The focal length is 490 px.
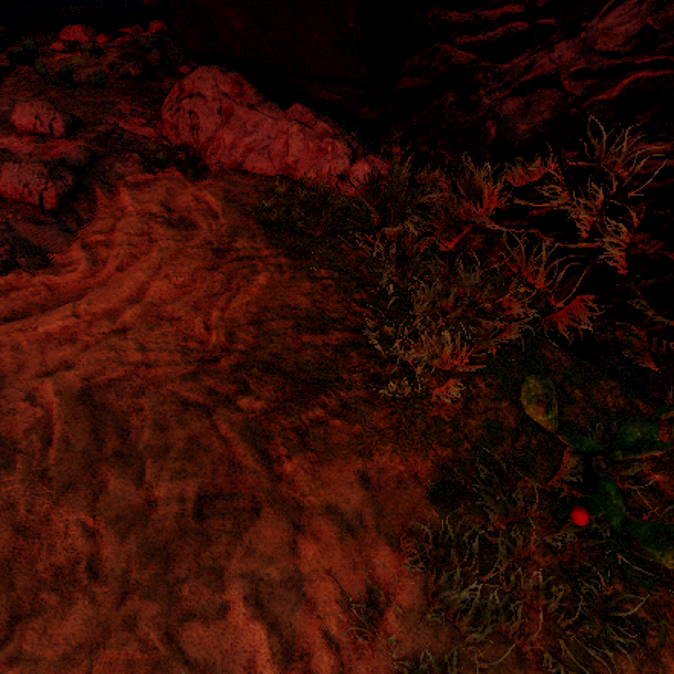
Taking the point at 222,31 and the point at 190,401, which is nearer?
the point at 190,401

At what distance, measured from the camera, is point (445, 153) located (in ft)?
9.63

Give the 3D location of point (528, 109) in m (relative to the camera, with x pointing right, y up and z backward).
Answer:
(1.11, 1.33, -2.64)

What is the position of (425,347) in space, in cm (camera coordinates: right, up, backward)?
(38, -4, -207)

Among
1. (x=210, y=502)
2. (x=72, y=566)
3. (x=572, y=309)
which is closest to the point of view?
(x=72, y=566)

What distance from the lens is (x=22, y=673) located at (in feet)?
4.17

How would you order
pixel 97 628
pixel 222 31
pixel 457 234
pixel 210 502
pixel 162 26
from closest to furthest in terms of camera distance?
pixel 97 628, pixel 210 502, pixel 457 234, pixel 222 31, pixel 162 26

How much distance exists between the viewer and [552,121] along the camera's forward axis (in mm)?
2514

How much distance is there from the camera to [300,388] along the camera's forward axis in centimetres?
197

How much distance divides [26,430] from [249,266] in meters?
1.08

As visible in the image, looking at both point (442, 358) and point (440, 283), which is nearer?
point (442, 358)

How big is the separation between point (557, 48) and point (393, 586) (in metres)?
2.93

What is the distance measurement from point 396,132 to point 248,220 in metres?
1.29

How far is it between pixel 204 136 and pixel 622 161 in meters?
2.46

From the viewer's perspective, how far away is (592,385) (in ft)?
6.57

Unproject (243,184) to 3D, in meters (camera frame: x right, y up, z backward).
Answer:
(-0.57, 0.96, -2.99)

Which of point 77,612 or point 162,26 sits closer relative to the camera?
point 77,612

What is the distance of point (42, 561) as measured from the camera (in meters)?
1.48

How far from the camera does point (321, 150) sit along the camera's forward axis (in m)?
3.05

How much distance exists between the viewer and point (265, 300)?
2.23m

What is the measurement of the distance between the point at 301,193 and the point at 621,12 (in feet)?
6.96

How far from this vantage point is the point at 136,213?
275cm

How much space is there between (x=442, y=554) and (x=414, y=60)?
130 inches
